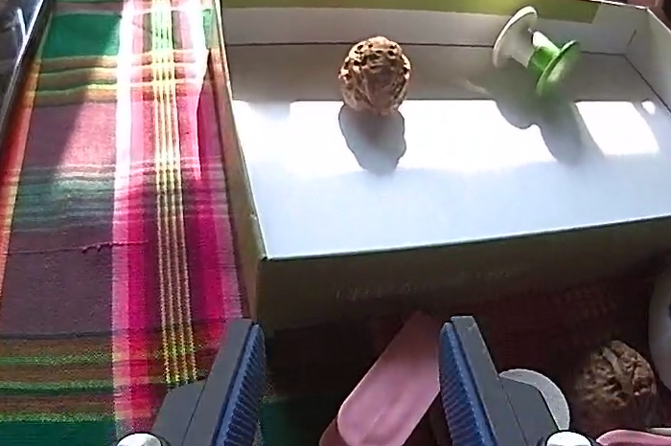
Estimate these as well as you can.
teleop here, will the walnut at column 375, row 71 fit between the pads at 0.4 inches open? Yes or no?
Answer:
no
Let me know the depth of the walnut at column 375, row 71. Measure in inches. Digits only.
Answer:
8.8
